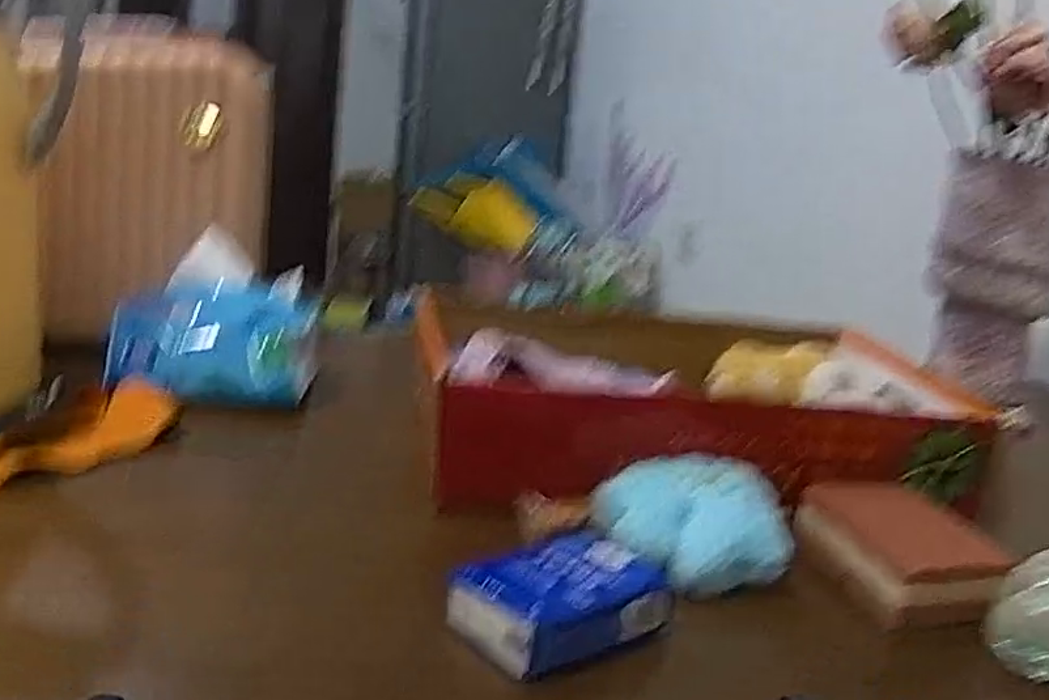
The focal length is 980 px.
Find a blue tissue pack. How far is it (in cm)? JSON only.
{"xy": [561, 606], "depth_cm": 35.3}
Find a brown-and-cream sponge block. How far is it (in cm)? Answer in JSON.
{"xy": [905, 554], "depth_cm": 40.9}
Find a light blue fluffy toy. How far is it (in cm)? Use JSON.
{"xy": [703, 524], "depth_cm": 43.1}
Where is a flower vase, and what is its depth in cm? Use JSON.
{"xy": [997, 259], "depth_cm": 78.5}
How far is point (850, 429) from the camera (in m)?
0.491
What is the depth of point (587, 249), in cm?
241.7
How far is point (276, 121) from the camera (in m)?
4.675
